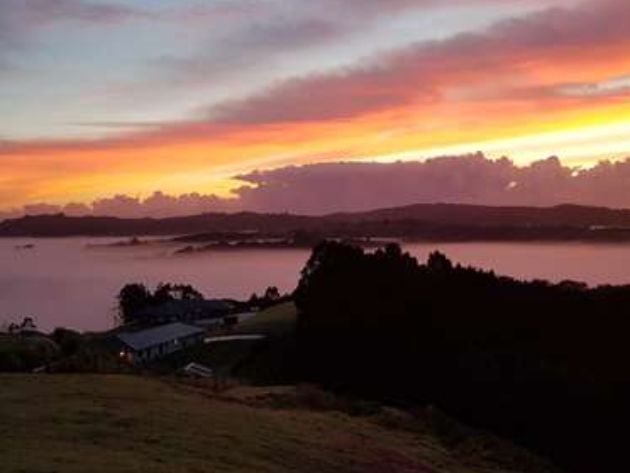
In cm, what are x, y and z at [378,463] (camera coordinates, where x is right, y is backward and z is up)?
(169, -2242, -604)

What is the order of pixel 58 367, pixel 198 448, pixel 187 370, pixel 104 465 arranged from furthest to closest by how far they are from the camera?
pixel 187 370
pixel 58 367
pixel 198 448
pixel 104 465

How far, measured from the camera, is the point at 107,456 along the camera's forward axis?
59.5 ft

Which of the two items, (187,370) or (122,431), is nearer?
(122,431)

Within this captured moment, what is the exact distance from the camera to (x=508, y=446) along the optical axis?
1370 inches

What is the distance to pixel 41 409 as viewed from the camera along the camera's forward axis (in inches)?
912

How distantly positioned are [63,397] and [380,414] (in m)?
14.1

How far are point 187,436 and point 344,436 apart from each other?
639 centimetres

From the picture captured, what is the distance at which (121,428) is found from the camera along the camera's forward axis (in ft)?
71.4

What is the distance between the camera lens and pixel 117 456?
18302 millimetres

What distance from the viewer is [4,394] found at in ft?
84.4

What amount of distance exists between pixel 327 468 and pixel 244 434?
3.28 metres

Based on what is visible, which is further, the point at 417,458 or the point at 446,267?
the point at 446,267

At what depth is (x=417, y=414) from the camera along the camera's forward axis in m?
37.8

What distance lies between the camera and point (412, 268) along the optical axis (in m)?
72.4

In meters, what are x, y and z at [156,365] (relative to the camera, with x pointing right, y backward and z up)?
(-14.69, -78.58, -11.99)

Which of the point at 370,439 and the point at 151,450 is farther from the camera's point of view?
the point at 370,439

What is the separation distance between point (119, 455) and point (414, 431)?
16.3 m

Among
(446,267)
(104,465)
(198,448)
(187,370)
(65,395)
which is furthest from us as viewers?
(446,267)

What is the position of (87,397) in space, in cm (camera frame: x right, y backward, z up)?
(-690, -2567, -489)

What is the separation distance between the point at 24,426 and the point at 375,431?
13.0 metres

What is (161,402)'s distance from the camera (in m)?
26.4

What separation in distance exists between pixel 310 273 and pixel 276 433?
170 ft
